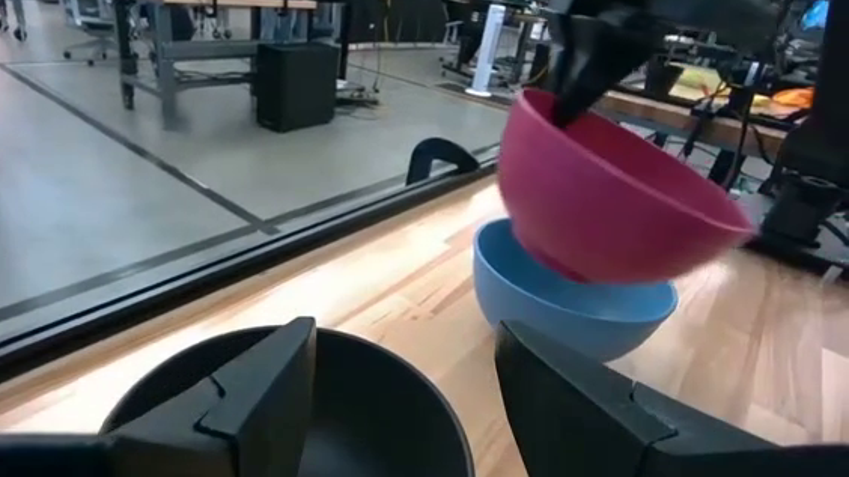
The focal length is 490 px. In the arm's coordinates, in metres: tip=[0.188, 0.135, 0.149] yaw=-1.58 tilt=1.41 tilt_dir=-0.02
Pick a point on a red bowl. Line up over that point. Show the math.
Red bowl: at (623, 218)
Where the gripper would land: below the image
Gap right in the image ≈ 0.120 m
Gap up in the image ≈ 0.137 m
Image right, in the arm's axes = (cos(yaw), sin(yaw)) = (cos(-1.58), sin(-1.58)) = (-0.009, -1.000)
Image up, in the arm's axes = (-sin(yaw), cos(yaw)) = (1.000, -0.009)
Move = gap right · image right + gap up · image up = 0.120 · (-0.009, -1.000) + 0.137 · (1.000, -0.009) = (0.136, -0.121) m
Target = tip + move = (0.188, 0.135) + (0.136, -0.121) = (0.324, 0.014) m
Distance to move = √(0.136² + (-0.121)²) = 0.182 m
Already lined up (within 0.02 m)? 0.182 ≥ 0.02, so no
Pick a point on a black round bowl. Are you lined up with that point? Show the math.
Black round bowl: at (386, 473)
Where the gripper would land: below the image
Gap right in the image ≈ 0.015 m
Gap up in the image ≈ 0.080 m
Image right, in the arm's axes = (cos(yaw), sin(yaw)) = (cos(-1.58), sin(-1.58)) = (-0.009, -1.000)
Image up, in the arm's axes = (-sin(yaw), cos(yaw)) = (1.000, -0.009)
Move = gap right · image right + gap up · image up = 0.015 · (-0.009, -1.000) + 0.080 · (1.000, -0.009) = (0.080, -0.016) m
Target = tip + move = (0.188, 0.135) + (0.080, -0.016) = (0.268, 0.119) m
Distance to move = √(0.080² + (-0.016)²) = 0.082 m
Lined up (within 0.02 m)? 0.082 ≥ 0.02, so no
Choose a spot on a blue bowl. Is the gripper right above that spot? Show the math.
Blue bowl: at (589, 330)
Where the gripper would land: below the image
Gap right in the image ≈ 0.138 m
Gap up in the image ≈ 0.157 m
Image right, in the arm's axes = (cos(yaw), sin(yaw)) = (cos(-1.58), sin(-1.58)) = (-0.009, -1.000)
Image up, in the arm's axes = (-sin(yaw), cos(yaw)) = (1.000, -0.009)
Move = gap right · image right + gap up · image up = 0.138 · (-0.009, -1.000) + 0.157 · (1.000, -0.009) = (0.156, -0.139) m
Target = tip + move = (0.188, 0.135) + (0.156, -0.139) = (0.344, -0.004) m
Distance to move = √(0.156² + (-0.139)²) = 0.209 m
Lined up (within 0.02 m)? 0.209 ≥ 0.02, so no
